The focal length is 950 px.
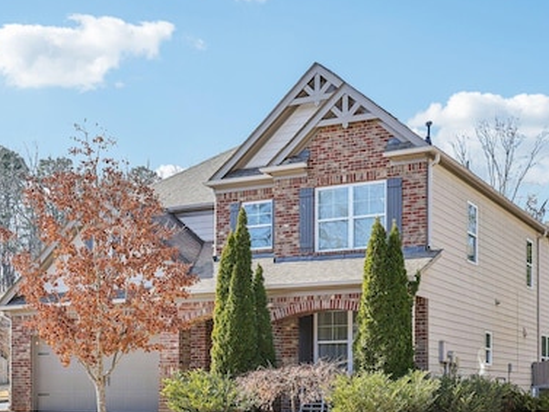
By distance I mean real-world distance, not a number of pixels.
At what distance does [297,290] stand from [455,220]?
4.34 meters

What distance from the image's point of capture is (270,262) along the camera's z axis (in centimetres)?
2301

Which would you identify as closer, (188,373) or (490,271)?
(188,373)

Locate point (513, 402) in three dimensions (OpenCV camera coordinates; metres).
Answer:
(5.58, 4.60, 22.19)

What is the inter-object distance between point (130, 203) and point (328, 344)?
7802 millimetres

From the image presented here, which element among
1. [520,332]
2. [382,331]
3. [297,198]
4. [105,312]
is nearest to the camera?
[105,312]

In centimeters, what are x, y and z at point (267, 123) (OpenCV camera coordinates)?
(-18, -208, 2400)

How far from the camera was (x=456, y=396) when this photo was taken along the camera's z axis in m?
18.4

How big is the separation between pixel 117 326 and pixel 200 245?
10.6 m

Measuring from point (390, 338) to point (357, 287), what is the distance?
1954mm

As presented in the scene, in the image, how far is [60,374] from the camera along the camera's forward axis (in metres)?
25.8

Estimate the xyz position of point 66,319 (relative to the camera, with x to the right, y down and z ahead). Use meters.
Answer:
(-3.46, 1.88, 15.78)

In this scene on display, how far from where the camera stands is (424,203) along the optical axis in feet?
70.2

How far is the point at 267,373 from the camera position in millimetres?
19430

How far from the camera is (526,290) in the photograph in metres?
28.5

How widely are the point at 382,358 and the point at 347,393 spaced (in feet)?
5.38

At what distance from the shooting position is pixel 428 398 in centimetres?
1784

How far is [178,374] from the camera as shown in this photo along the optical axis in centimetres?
2051

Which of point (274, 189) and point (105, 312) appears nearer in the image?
point (105, 312)

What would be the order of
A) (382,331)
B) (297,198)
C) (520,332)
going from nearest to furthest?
(382,331) → (297,198) → (520,332)

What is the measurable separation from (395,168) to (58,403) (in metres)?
11.3

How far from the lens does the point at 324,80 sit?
23.5 meters
